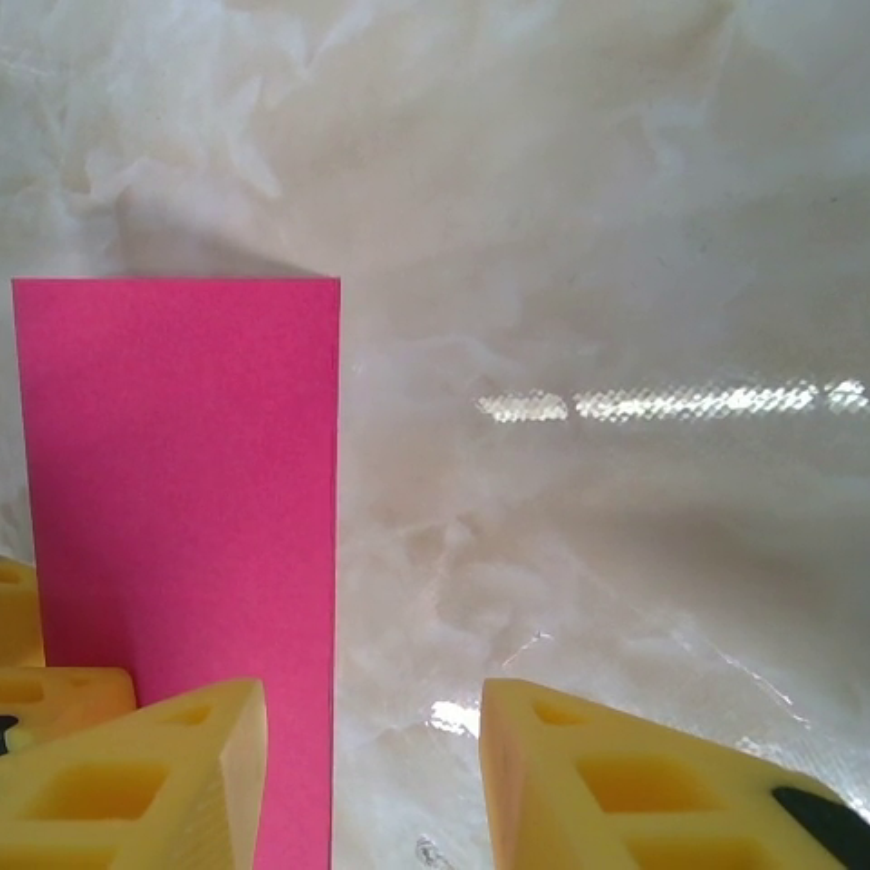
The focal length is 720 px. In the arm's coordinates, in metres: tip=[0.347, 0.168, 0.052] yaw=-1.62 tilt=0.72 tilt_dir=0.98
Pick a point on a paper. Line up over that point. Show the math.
Paper: at (182, 397)
Spot straight below the gripper: (520, 619)
Error right in the image ≈ -0.071 m
Error up in the image ≈ 0.040 m
Image right, in the arm's axes = (cos(yaw), sin(yaw)) = (cos(-1.62), sin(-1.62)) = (-0.049, -0.999)
Image up, in the arm's axes = (-sin(yaw), cos(yaw)) = (0.999, -0.049)
Move = error right × image right + error up × image up = -0.071 × (-0.049, -0.999) + 0.040 × (0.999, -0.049) = (0.043, 0.069) m
New position = tip + move = (0.347, 0.168) + (0.043, 0.069) = (0.390, 0.237) m
Distance to move = √(0.043² + 0.069²) = 0.081 m
Lined up to begin with (within 0.02 m)? 0.081 ≥ 0.02, so no
